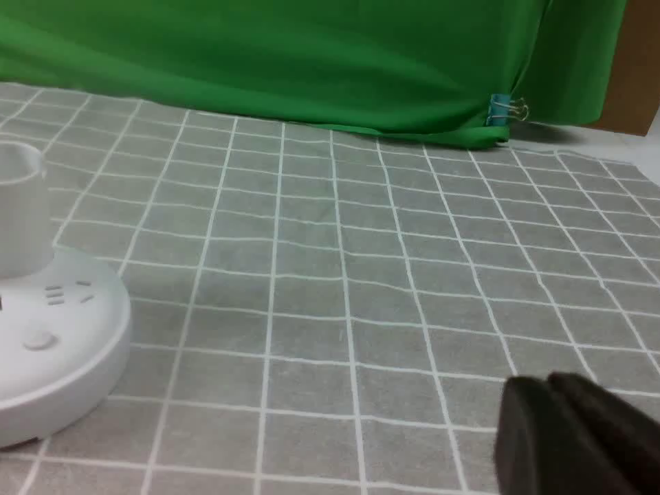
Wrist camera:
point x=426, y=24/point x=629, y=441 farther from lens: point x=426, y=24
point x=275, y=447/point x=225, y=287 farther from lens: point x=225, y=287
closer to camera (point x=177, y=75 vs point x=73, y=270): point x=73, y=270
distance camera to point x=373, y=133: 65 cm
3D dist point x=275, y=447 to point x=373, y=133: 42 cm
estimated 3D distance, point x=177, y=75 to point x=426, y=24: 25 cm
